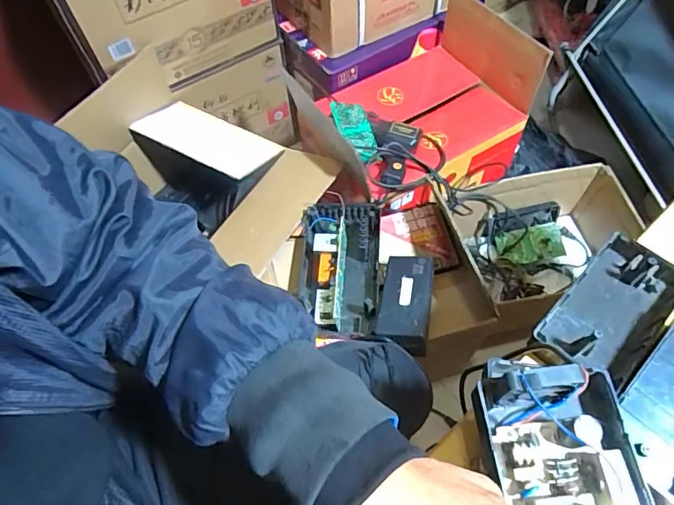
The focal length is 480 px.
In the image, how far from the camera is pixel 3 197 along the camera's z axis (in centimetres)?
24.9

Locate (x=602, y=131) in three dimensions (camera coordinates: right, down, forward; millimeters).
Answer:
(679, -310, 1214)

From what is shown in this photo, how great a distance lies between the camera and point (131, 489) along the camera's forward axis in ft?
1.460

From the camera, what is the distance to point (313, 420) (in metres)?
0.242

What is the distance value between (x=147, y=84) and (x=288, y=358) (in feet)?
2.799

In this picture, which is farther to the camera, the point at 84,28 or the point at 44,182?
the point at 84,28

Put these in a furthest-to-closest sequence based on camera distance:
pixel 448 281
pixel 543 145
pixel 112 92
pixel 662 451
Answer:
1. pixel 543 145
2. pixel 112 92
3. pixel 448 281
4. pixel 662 451

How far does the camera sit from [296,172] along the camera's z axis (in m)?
0.886

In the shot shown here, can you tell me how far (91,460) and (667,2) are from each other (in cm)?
118.5

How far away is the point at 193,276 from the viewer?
0.988 ft

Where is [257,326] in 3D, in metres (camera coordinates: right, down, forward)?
(-0.046, 0.043, 0.276)

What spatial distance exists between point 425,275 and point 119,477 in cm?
46.6

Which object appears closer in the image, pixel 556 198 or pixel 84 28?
pixel 84 28

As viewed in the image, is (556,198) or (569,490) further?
(556,198)

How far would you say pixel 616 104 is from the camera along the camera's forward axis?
104.4 cm

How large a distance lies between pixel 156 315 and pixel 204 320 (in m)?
0.031

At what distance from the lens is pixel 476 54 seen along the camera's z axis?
1.008 metres

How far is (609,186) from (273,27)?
0.792 metres

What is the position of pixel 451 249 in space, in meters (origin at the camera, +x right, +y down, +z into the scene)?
(0.196, -0.004, 0.812)

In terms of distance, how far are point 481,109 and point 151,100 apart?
0.674 m

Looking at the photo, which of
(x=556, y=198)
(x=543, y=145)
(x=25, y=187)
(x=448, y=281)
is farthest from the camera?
(x=543, y=145)

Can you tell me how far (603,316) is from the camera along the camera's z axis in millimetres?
441

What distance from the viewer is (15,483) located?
0.293m
